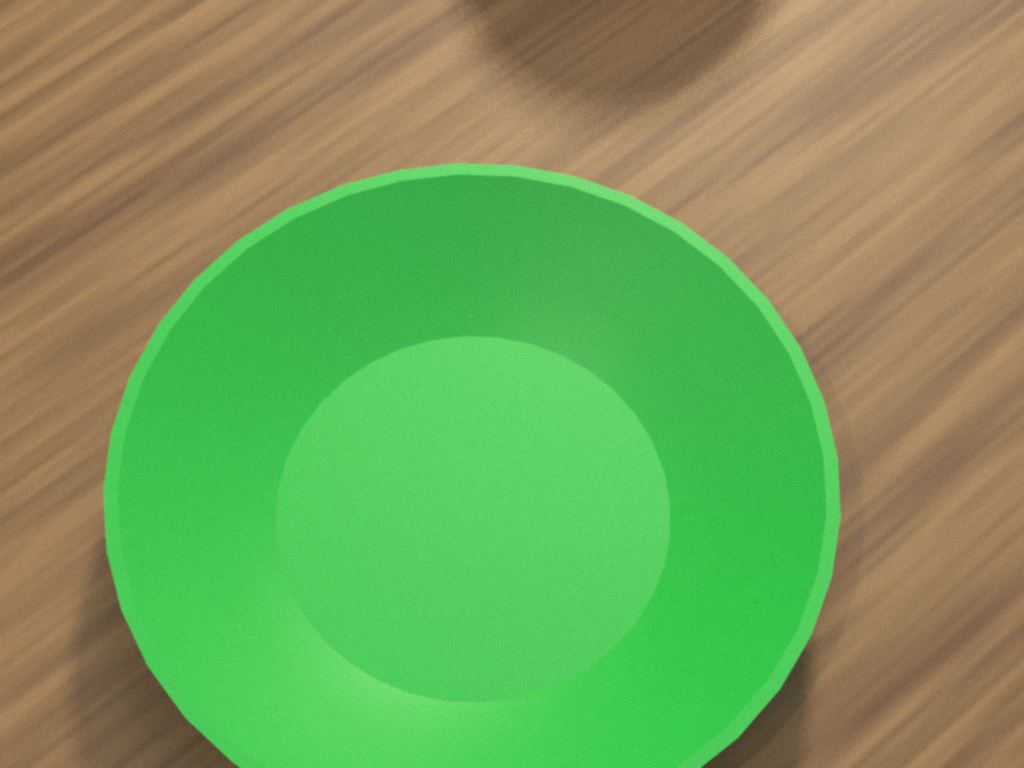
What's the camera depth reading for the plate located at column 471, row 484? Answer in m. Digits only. 0.431
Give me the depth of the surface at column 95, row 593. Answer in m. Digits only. 0.422
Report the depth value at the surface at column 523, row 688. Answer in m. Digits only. 0.410
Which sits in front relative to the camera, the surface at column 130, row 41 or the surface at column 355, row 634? surface at column 355, row 634
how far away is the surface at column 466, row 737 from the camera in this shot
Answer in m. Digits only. 0.400
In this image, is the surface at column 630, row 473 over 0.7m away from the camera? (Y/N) N
